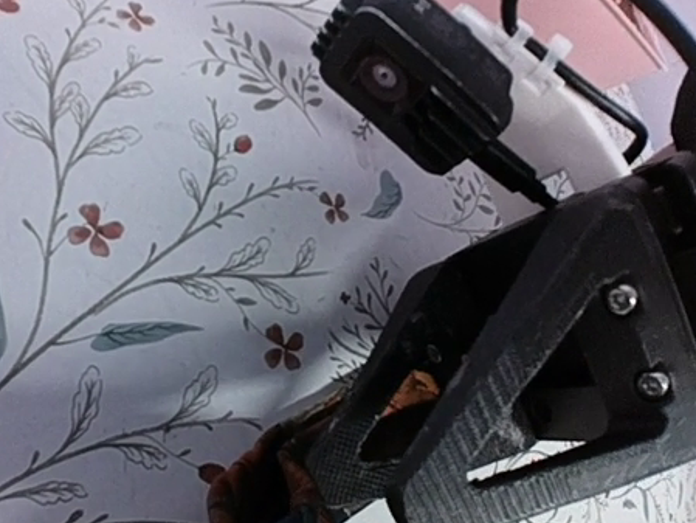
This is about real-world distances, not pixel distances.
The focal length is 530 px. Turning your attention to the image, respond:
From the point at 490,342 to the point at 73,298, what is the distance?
0.09 m

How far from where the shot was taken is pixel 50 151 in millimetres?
119

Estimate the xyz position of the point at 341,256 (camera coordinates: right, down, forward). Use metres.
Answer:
(-0.002, -0.002, 0.176)

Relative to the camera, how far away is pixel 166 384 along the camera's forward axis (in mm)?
124

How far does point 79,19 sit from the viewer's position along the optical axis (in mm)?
134

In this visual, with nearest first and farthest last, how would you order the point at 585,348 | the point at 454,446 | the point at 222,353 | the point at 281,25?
the point at 454,446, the point at 585,348, the point at 222,353, the point at 281,25

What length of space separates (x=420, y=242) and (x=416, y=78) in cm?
8.7

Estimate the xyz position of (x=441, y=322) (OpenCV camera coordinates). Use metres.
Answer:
(0.027, 0.017, 0.148)

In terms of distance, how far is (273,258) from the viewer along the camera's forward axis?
157mm

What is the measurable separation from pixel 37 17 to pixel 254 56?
0.253 feet

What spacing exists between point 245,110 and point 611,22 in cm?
27.2

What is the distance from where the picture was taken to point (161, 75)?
0.15 meters

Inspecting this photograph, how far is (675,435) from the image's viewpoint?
100mm

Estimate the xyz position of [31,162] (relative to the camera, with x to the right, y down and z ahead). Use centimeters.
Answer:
(-7.9, -2.6, 11.5)

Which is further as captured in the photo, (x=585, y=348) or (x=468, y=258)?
(x=468, y=258)

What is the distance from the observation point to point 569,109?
0.14m

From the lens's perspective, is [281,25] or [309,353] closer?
[309,353]

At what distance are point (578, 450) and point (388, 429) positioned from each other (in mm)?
51

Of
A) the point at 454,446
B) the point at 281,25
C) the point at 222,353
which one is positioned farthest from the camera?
the point at 281,25

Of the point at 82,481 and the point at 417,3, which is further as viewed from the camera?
the point at 417,3

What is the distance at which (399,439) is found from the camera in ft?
0.44

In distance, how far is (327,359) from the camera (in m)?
0.16

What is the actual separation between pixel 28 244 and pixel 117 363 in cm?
3.6
